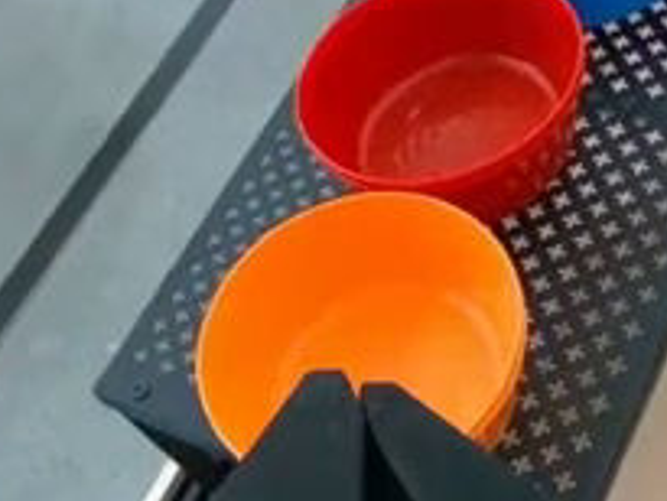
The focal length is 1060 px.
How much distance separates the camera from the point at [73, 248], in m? approximately 1.941 m
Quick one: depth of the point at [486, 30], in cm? approximately 47.1 cm
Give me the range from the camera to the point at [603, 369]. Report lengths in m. approximately 0.393 m
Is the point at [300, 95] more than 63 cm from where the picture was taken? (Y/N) N
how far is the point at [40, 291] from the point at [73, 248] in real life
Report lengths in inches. approximately 3.9 in
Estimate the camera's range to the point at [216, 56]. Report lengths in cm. approximately 212.3 cm
